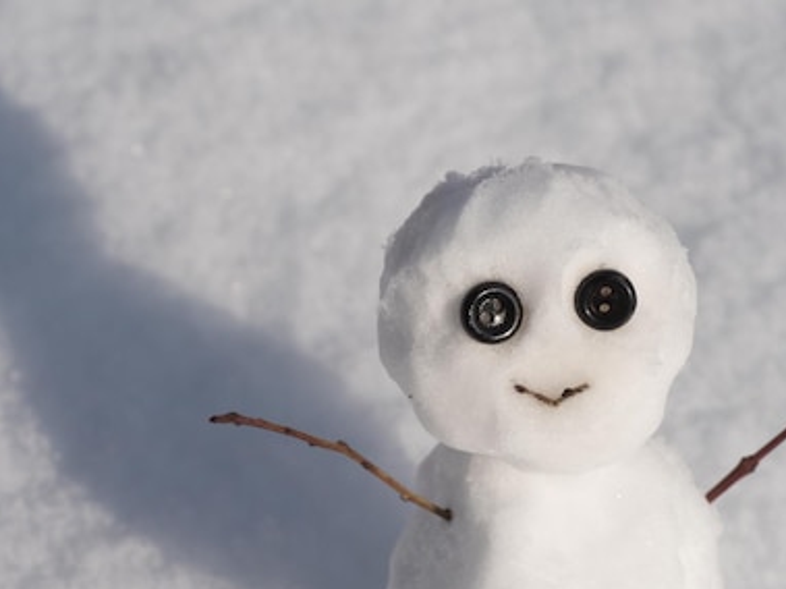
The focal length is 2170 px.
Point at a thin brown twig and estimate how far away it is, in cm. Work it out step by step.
Position in the image: (339, 451)
Edges: (212, 415), (453, 513)
Size in pixels = sqrt((453 - 212)^2 + (513 - 415)^2) = 260 px
Physical size ≈ 6.4 cm
Distance = focal length * physical size / size in pixels = 2170 * 6.4 / 260 = 53.4 cm
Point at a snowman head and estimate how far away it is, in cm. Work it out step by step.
Position in the image: (536, 314)
Edges: (395, 235), (668, 388)
Size in pixels = sqrt((668 - 395)^2 + (388 - 235)^2) = 313 px
Physical size ≈ 7.0 cm
Distance = focal length * physical size / size in pixels = 2170 * 7.0 / 313 = 48.5 cm
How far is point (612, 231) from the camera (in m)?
0.481
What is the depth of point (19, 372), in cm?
69.6
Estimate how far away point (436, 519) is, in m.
0.544
